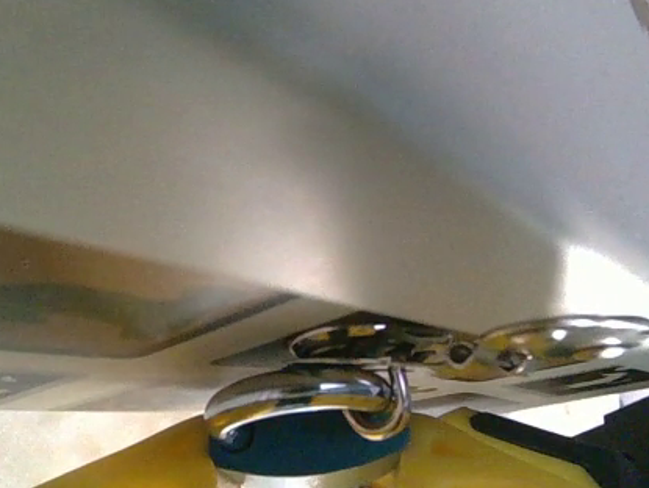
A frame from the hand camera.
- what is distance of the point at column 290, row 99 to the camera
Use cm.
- approx. 4.0 cm
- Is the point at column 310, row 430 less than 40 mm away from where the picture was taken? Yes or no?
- no
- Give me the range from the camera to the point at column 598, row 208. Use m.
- approx. 0.063 m
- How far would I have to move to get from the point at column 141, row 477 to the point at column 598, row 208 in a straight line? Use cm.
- approx. 5.9 cm
